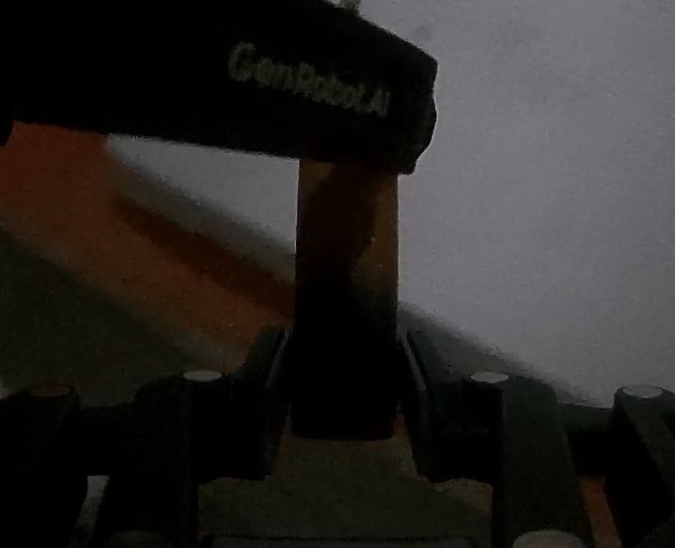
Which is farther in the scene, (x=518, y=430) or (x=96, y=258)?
(x=96, y=258)

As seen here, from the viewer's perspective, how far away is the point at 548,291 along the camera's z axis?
32.0cm

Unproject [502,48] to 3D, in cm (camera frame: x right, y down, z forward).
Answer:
(8.9, -12.1, 35.5)

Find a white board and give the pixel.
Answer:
(583, 114)

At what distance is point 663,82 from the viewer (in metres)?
0.34

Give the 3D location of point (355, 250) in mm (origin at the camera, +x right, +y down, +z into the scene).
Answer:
(4, -5, 136)

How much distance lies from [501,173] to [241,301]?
0.15 meters

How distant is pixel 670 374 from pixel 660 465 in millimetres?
255

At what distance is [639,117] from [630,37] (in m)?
0.05

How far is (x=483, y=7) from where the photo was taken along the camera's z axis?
14.31 inches

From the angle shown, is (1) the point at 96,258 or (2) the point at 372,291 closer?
(2) the point at 372,291

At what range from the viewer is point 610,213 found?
1.065 feet

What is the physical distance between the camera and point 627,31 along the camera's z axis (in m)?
0.35

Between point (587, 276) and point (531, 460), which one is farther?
point (587, 276)

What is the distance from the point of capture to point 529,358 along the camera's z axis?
1.026 ft

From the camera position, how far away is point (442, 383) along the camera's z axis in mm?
110

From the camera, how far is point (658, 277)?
1.032ft
